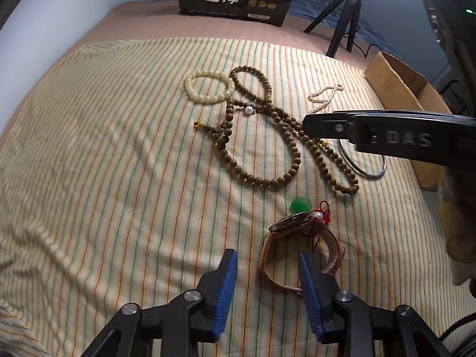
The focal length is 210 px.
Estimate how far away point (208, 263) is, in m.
0.14
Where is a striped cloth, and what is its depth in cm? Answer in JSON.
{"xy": [93, 192], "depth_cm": 13.3}
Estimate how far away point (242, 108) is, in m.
0.20
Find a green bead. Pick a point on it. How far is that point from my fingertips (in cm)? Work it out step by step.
Where the fingertips would meet: pixel (265, 257), depth ≈ 13.1 cm
Green bead: pixel (300, 204), depth ≈ 17.3 cm
Forward = object depth - fingertip depth = 17.3 - 13.1 = 4.2 cm
Right of the fingertips ≈ 2.8 cm
Down from the fingertips ≈ -3.3 cm
Total distance = √(forward² + right² + down²) = √(4.2² + 2.8² + (-3.3)²) = 6.0 cm
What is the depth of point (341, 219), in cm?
17.9
